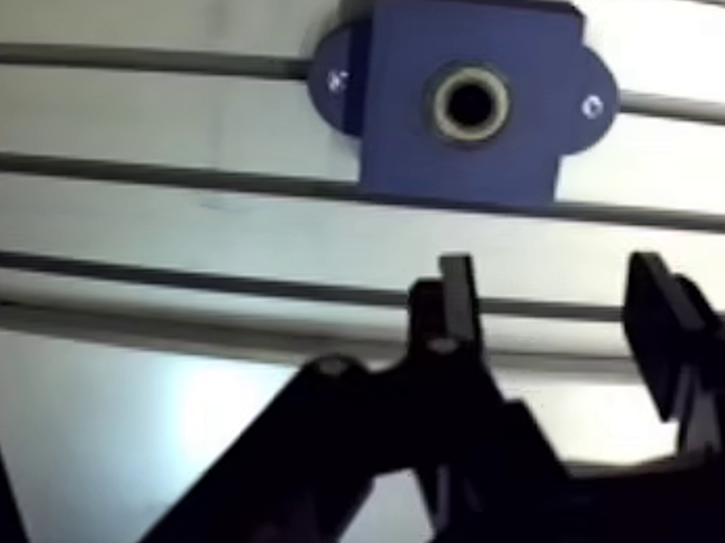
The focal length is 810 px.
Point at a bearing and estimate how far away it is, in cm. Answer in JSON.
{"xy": [471, 78], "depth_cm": 27.9}
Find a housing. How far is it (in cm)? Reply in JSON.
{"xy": [404, 140], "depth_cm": 29.1}
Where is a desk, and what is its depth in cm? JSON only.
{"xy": [157, 34], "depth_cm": 29.6}
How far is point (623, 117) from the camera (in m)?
0.32
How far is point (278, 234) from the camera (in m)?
0.34
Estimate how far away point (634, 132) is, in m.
0.32
